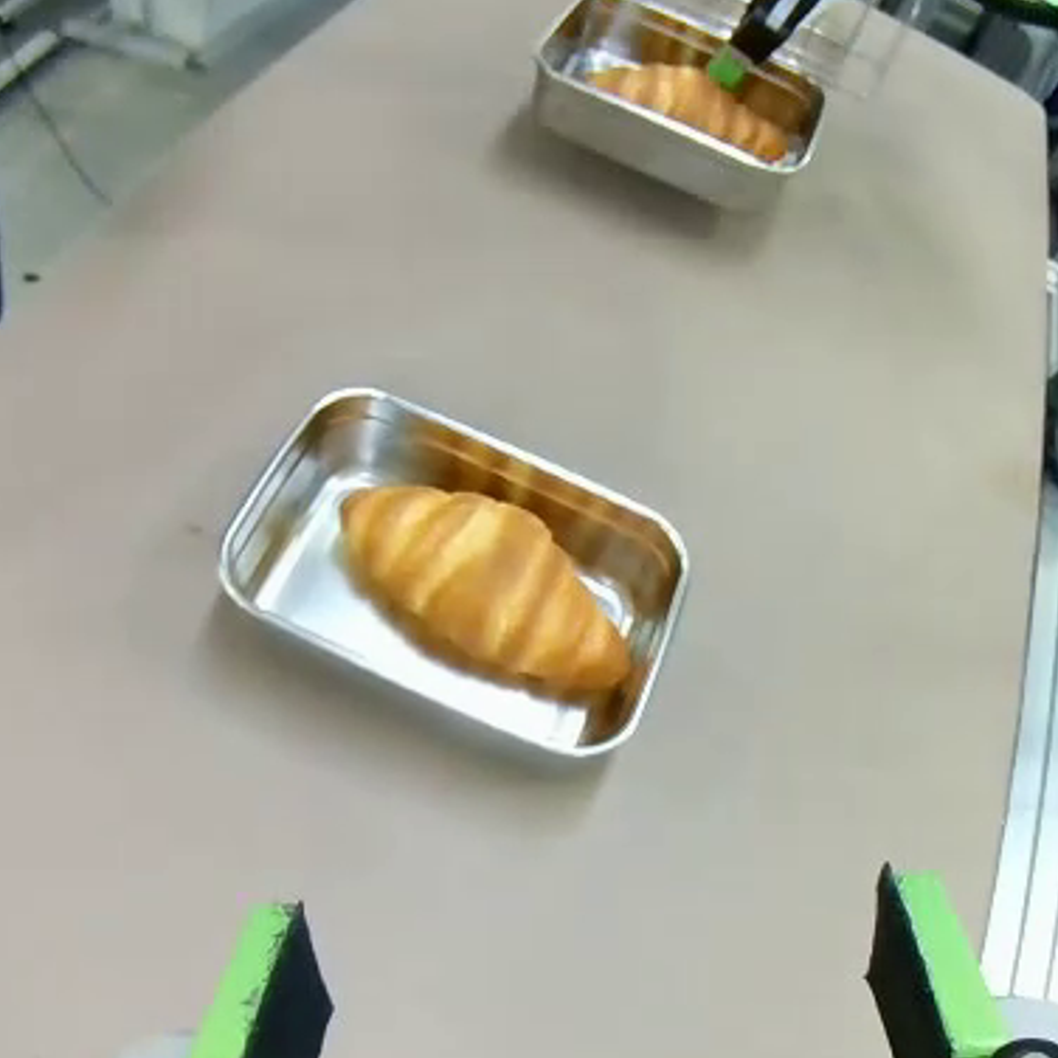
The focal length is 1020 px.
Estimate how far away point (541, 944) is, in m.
0.411
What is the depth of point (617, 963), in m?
0.415
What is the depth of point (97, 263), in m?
0.514
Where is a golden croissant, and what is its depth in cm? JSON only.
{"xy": [476, 578], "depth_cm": 43.6}
